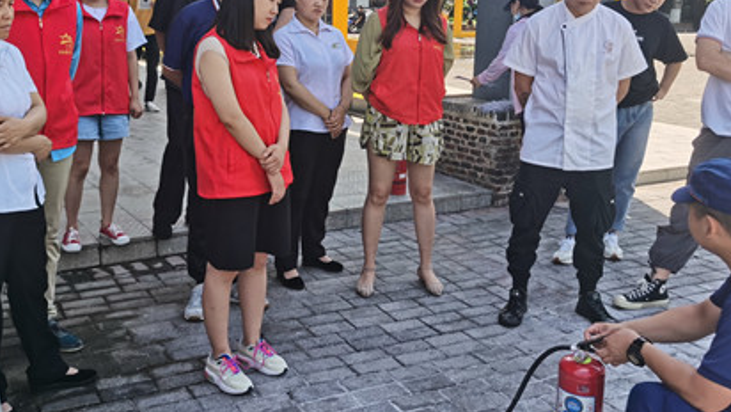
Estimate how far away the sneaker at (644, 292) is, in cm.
402.5
